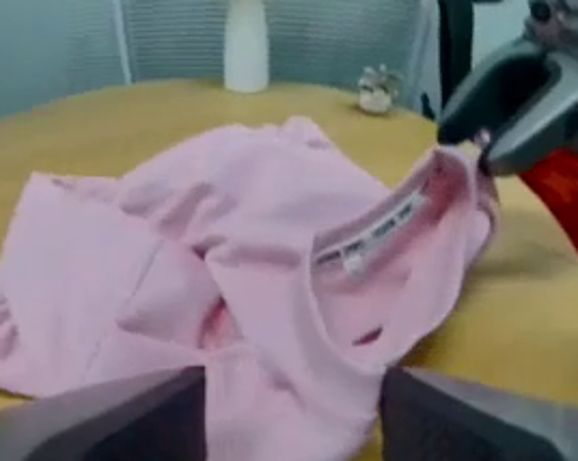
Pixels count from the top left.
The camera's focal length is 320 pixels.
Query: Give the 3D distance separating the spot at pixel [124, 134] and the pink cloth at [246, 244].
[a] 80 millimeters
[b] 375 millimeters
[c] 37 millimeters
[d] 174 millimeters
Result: b
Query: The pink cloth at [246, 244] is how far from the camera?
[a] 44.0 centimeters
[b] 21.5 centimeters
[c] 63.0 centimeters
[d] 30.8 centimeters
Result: b
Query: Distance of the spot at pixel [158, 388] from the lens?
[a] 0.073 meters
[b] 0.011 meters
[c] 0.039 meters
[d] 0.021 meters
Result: a
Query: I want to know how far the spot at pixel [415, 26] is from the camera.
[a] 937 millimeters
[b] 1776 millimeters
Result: a
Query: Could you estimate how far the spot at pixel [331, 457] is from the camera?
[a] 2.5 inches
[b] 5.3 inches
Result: b
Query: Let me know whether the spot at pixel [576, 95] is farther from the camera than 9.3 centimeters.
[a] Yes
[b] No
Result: a
